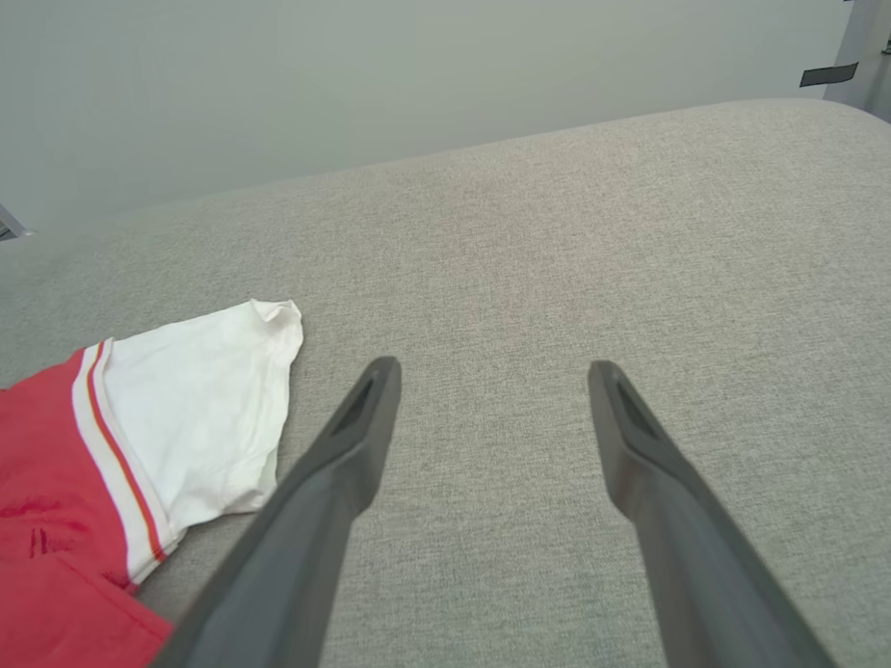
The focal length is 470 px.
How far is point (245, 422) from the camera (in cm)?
22.7
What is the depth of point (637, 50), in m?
0.54
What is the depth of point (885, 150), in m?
0.33
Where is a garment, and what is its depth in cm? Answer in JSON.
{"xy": [39, 507], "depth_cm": 20.8}
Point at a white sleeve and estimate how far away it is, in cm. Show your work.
Location: (196, 372)
Edge pixels: (126, 442), (288, 394)
Size in pixels = √((288 - 126)² + (442 - 394)²) = 169 px
True size ≈ 8.5 cm
Depth = focal length × true size / size in pixels = 470 × 8.5 / 169 = 23.6 cm
